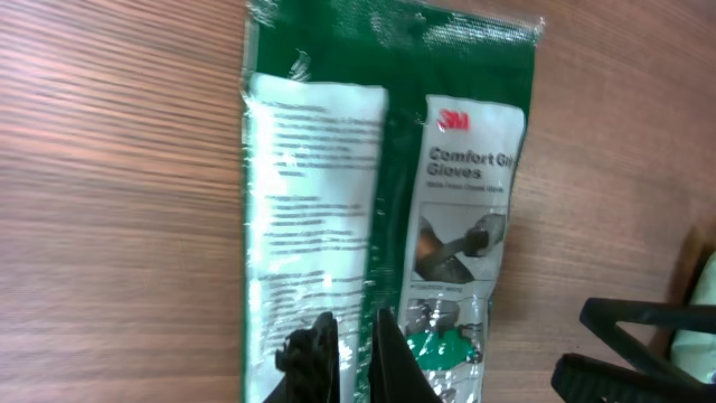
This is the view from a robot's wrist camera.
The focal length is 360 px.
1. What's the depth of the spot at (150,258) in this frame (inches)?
5.5
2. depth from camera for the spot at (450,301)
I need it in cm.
17.1
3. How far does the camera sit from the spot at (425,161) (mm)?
155
